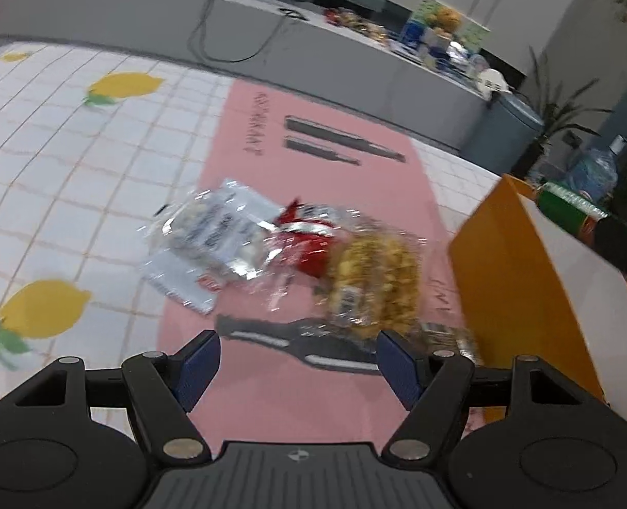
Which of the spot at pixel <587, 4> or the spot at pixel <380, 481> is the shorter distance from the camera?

The spot at pixel <380, 481>

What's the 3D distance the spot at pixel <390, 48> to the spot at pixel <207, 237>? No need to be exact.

58 inches

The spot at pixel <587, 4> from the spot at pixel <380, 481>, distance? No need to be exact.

91 inches

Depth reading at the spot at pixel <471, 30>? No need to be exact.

58 inches

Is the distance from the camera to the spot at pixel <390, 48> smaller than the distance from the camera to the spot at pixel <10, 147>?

Nope

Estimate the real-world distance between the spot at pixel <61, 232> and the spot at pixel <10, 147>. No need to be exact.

5 inches

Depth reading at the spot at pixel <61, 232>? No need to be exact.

10 inches

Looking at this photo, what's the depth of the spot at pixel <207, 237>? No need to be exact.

11 inches

